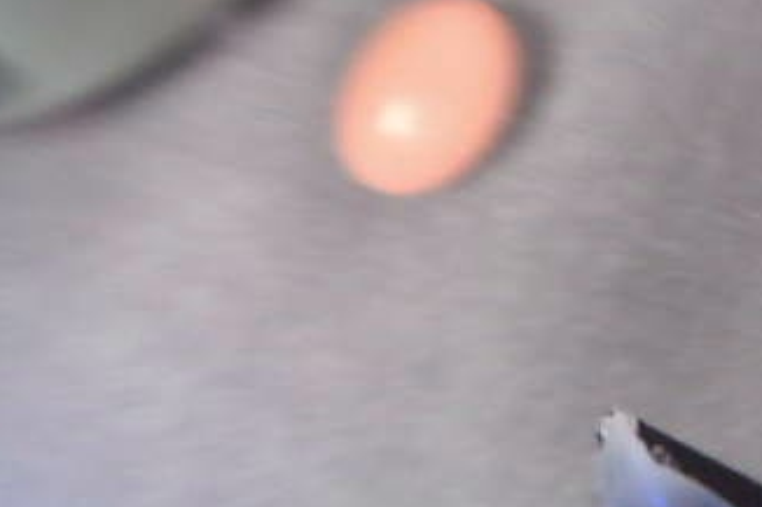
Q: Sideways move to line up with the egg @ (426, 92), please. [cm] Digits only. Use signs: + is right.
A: 5.1
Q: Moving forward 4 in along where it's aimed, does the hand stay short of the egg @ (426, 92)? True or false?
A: True
